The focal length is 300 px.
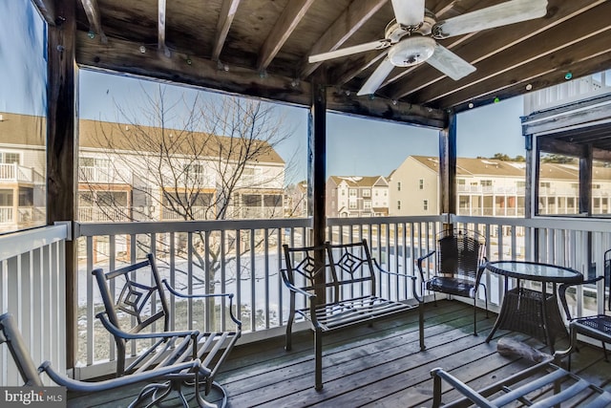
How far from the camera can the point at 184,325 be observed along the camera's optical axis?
9.27ft

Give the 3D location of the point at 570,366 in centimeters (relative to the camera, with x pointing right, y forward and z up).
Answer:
(206, 231, -126)

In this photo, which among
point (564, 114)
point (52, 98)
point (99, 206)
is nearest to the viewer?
point (52, 98)

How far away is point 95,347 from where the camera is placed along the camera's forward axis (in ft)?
8.04

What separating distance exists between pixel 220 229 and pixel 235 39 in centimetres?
163

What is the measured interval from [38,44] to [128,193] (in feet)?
4.04

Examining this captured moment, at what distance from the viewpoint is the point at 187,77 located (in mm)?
2512

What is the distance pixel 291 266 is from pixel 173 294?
974 mm

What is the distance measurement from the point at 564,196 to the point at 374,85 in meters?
2.51

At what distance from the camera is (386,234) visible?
3.56 m

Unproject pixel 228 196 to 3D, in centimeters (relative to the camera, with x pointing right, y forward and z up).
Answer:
(-81, 312, 8)

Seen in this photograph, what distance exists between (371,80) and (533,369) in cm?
208

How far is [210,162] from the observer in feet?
10.1

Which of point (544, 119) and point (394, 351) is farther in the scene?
point (544, 119)

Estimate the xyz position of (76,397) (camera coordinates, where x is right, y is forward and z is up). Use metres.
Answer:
(-1.55, 2.01, -1.31)

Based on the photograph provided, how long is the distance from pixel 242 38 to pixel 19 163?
181cm

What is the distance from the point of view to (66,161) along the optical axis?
2068 millimetres

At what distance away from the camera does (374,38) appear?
252cm

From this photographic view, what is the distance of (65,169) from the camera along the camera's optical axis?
2.06 metres

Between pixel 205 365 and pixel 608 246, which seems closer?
pixel 205 365

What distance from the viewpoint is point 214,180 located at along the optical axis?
3064mm

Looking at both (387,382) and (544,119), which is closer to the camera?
(387,382)

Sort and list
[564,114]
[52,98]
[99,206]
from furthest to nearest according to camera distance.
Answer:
1. [564,114]
2. [99,206]
3. [52,98]
